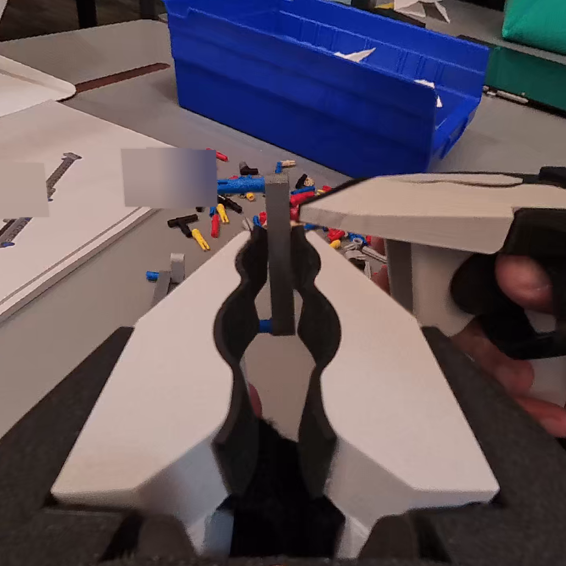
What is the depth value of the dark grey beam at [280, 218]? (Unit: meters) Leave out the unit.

0.145

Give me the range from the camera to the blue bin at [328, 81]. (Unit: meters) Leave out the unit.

0.386

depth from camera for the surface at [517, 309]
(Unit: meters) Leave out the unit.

0.162

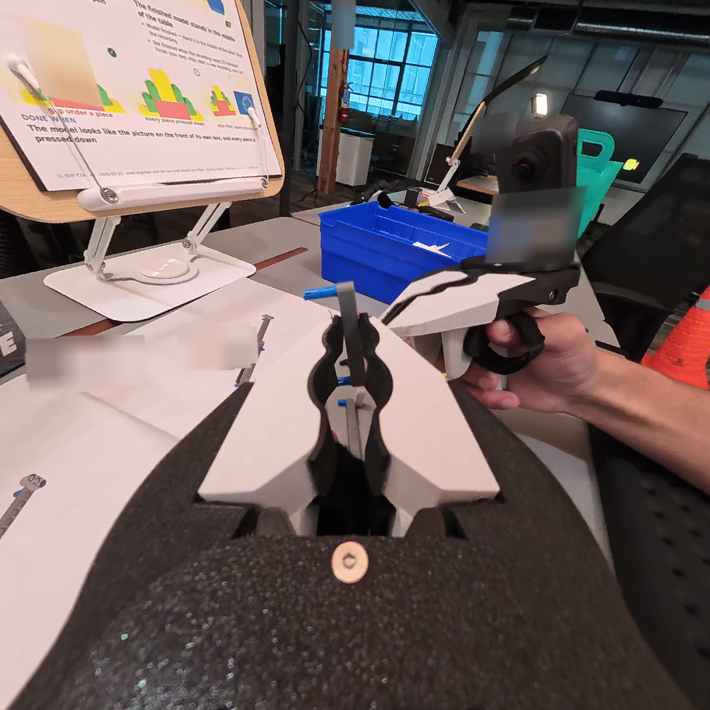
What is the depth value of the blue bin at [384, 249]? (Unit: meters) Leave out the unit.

0.426

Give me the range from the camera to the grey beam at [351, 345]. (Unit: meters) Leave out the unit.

0.146

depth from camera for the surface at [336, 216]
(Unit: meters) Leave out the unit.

0.488

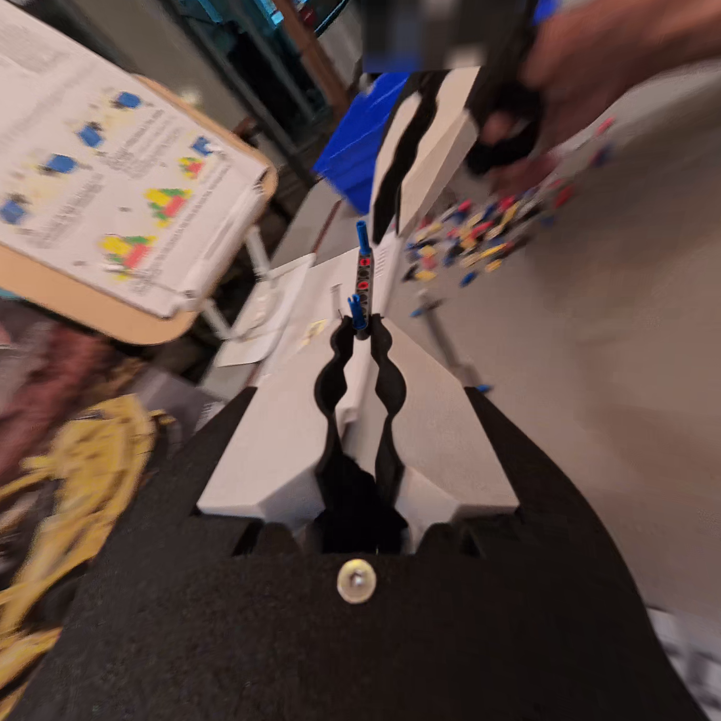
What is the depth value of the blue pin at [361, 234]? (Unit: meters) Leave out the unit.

0.153

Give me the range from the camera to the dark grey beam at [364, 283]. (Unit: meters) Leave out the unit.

0.149

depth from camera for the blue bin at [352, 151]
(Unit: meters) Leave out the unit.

0.423

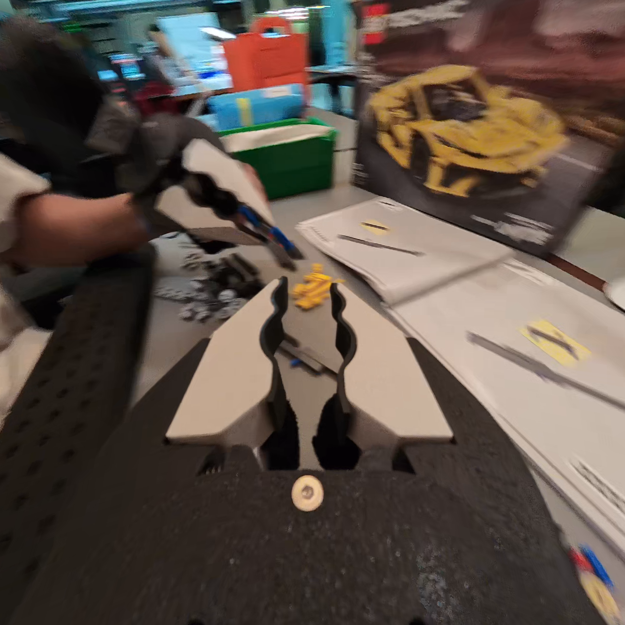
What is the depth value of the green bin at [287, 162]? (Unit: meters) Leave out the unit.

0.509

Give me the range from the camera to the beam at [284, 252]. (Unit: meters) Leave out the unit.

0.171

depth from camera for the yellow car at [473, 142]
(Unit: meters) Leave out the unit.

0.345

